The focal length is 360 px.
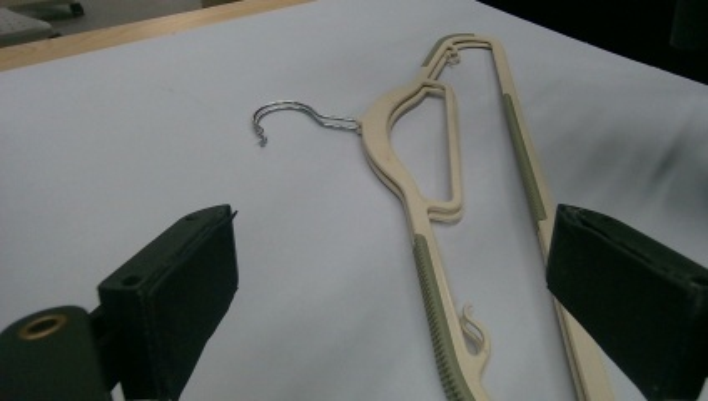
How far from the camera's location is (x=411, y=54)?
378 millimetres

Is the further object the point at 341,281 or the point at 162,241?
the point at 341,281

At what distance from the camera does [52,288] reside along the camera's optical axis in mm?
171

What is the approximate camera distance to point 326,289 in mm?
184

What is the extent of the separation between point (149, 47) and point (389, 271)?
312mm

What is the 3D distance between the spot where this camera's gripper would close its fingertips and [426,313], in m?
0.087

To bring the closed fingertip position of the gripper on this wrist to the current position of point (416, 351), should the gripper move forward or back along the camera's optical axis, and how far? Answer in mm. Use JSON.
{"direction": "forward", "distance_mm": 53}

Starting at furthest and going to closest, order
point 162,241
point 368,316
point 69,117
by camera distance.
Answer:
point 69,117 → point 368,316 → point 162,241

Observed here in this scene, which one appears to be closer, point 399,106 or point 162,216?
point 162,216

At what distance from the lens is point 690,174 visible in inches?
10.91

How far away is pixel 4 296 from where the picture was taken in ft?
0.545

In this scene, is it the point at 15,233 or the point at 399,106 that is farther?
the point at 399,106

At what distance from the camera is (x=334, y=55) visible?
0.360 metres

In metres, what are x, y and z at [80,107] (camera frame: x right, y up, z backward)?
(-0.203, 0.069, -0.266)

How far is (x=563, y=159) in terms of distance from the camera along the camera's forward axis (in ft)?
0.907

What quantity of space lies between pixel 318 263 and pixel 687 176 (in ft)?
0.954

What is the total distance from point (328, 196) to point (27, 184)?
0.581ft

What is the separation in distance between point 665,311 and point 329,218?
16.8cm

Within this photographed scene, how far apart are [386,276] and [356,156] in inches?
3.85

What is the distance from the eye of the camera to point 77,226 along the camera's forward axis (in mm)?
196

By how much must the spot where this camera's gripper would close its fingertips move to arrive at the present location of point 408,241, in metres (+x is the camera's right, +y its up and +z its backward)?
(0.022, -0.016, -0.097)

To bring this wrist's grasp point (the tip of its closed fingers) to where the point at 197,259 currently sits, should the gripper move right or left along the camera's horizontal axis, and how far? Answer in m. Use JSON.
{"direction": "left", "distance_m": 0.042}

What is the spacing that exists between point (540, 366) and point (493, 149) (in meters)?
0.162

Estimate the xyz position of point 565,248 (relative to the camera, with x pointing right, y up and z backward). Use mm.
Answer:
(51, -12, -88)

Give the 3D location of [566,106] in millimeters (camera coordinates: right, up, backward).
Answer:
(197, 88, -334)

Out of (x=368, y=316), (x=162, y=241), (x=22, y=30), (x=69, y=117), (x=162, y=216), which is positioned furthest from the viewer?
(x=22, y=30)

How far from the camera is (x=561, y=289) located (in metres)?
0.091
